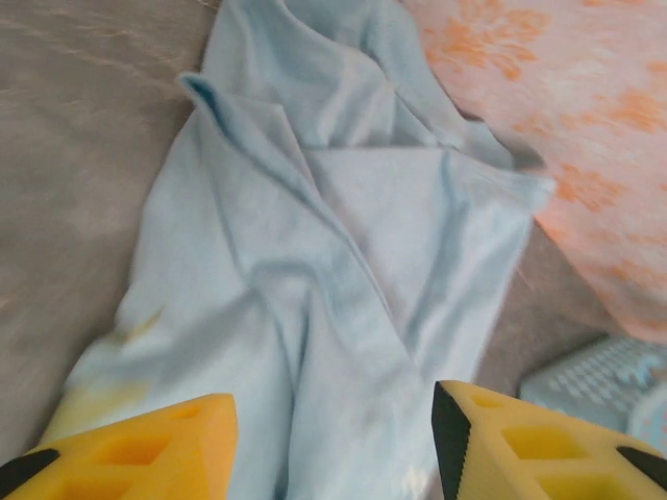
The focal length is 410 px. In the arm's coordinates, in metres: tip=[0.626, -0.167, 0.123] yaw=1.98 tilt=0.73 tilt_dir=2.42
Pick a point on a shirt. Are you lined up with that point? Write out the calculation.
Shirt: pixel (380, 219)
Where the gripper would land if it went straight down: (191, 309)
Error right in the picture ≈ 0.104 m
Error up in the picture ≈ 0.030 m
Picture right, in the arm's axes = (cos(yaw), sin(yaw)) = (cos(1.98), sin(1.98)) = (-0.398, 0.917)
Picture up, in the arm's axes = (-sin(yaw), cos(yaw)) = (-0.917, -0.398)
Move = error right · picture right + error up · picture up = 0.104 · (-0.398, 0.917) + 0.030 · (-0.917, -0.398) = (-0.069, 0.083) m
New position = tip + move = (0.626, -0.167) + (-0.069, 0.083) = (0.557, -0.084) m
Length of the move = √((-0.069)² + 0.083²) = 0.108 m
Lined up (within 0.02 m)? 0.108 ≥ 0.02, so no
